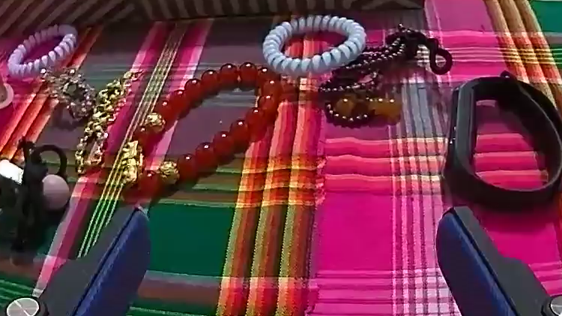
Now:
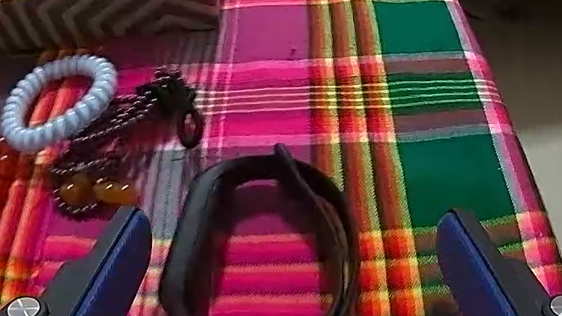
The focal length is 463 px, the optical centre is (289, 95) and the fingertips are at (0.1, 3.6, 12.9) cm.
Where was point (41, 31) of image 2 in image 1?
out of view
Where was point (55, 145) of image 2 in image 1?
[316, 76]
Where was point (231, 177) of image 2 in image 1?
[477, 90]
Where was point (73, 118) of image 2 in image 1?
[337, 54]
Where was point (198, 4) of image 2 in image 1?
out of view
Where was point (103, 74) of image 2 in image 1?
[353, 27]
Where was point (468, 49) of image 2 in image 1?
out of view
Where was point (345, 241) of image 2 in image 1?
[558, 134]
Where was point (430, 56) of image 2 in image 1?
out of view
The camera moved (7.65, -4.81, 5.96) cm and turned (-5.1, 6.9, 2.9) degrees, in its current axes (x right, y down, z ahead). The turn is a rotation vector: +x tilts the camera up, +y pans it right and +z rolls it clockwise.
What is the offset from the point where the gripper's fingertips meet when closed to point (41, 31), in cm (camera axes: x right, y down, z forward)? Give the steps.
Same point in image 1: out of view, so can't triangulate
Depth ~ 19.3 cm
Right of the camera ~ -11.6 cm
Down from the camera ~ -3.0 cm
From the fingertips = (right, down, depth) - fingertips = (-11.6, -3.0, 19.3) - (0.1, 3.6, 12.9) = (-11.7, -6.6, 6.4) cm
Would closing now pinch that exact spot? no
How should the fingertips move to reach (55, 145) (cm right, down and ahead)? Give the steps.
Same point in image 1: (316, 76)
Lens distortion: too large to triangulate
Depth ~ 15.1 cm
Right of the camera ~ -8.5 cm
Down from the camera ~ 1.8 cm
From the fingertips = (right, down, depth) - fingertips = (-8.5, 1.8, 15.1) - (0.1, 3.6, 12.9) = (-8.6, -1.8, 2.2) cm
Would closing now pinch that exact spot? no
